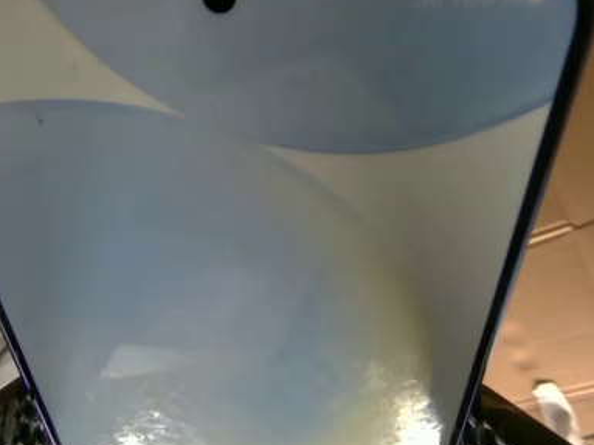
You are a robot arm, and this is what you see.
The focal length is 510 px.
pixel (x=262, y=258) z distance from camera:
2.6 in.
pixel (x=349, y=236) camera distance:
2.6 in.
Euclidean distance pixel (x=171, y=278) to pixel (x=262, y=258):
0.5 in.
